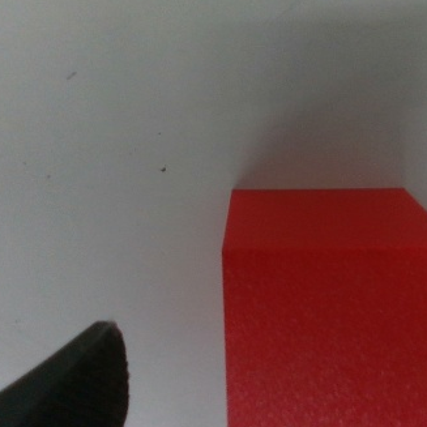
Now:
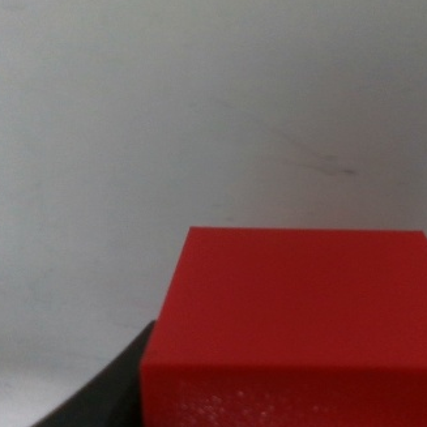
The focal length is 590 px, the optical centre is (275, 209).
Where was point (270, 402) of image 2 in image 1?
moved
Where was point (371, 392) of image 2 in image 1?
moved
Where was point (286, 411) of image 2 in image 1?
moved
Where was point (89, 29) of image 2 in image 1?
out of view
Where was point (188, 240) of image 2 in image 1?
moved
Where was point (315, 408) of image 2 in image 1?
moved
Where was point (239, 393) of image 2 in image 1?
moved
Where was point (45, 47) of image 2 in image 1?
out of view
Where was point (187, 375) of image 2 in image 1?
moved
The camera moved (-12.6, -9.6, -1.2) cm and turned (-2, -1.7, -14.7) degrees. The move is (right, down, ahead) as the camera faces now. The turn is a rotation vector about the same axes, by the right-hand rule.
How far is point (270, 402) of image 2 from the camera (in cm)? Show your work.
Match in image 1: it moved, so can't triangulate
Depth by eye ~ 8.4 cm
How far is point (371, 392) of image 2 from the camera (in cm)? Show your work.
Match in image 1: it moved, so can't triangulate
Depth by eye ~ 8.6 cm
